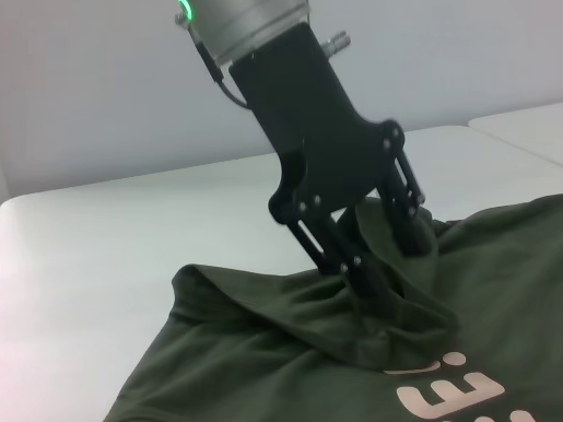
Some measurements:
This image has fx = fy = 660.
> What's the distance from my viewpoint to the surface at (304, 286)?
A: 19 inches B: 57 inches C: 33 inches
A: 19 inches
> Estimate depth: the surface at (257, 218).
A: 26 inches B: 95 inches C: 49 inches D: 13 inches
A: 26 inches
> What distance is the surface at (342, 405) from the camera at?
A: 15 inches B: 8 inches
A: 15 inches
> the camera and the surface at (452, 86) less than 70 inches apart?
A: No B: Yes
B: Yes
> I need to know which is nearer the camera, the surface at (116, 295) or the surface at (535, 3).
A: the surface at (535, 3) B: the surface at (116, 295)
B: the surface at (116, 295)
